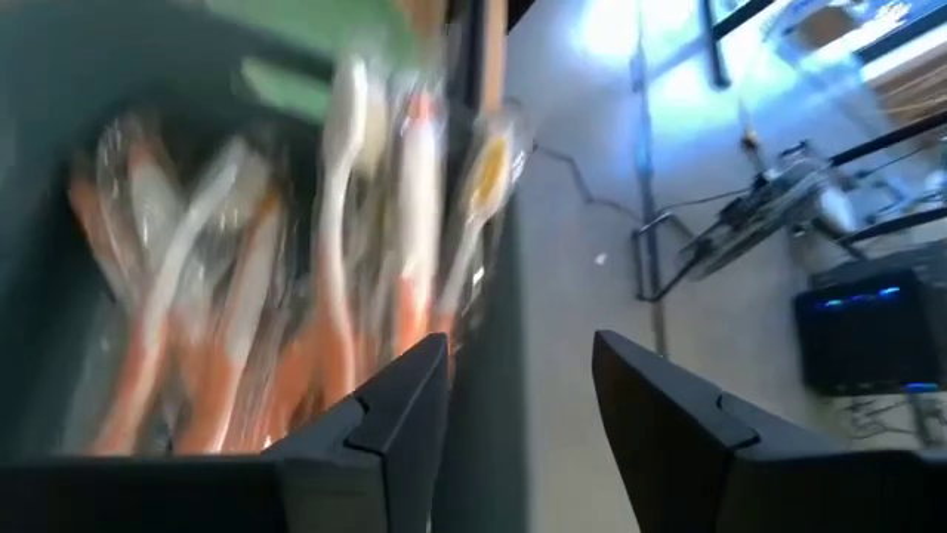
In the hand cam, gripper up or down to aim squarely at the dark grey oval plastic bin at x=96, y=54?
Answer: Up.
hmm, the dark grey oval plastic bin at x=96, y=54... left of my hand or right?
Answer: Left.
What's the forward offset of the dark grey oval plastic bin at x=96, y=54 from the fingertips along the tool axis?
Answer: 0.036 m.
